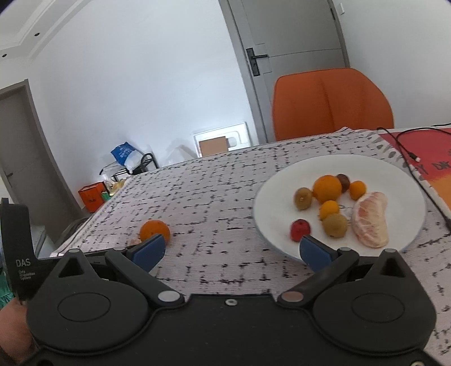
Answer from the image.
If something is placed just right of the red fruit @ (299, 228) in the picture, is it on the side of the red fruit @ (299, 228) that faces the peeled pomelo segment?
yes
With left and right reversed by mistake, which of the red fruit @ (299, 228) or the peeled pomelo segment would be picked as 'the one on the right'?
the red fruit
